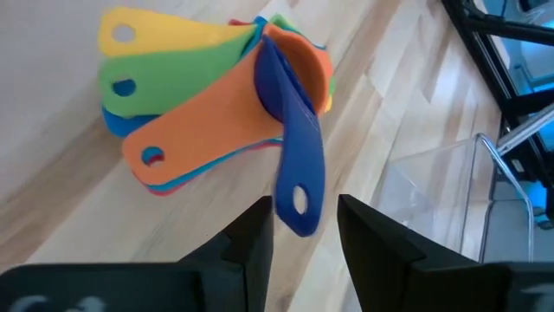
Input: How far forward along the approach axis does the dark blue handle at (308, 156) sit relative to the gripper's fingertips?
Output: 0.013 meters.
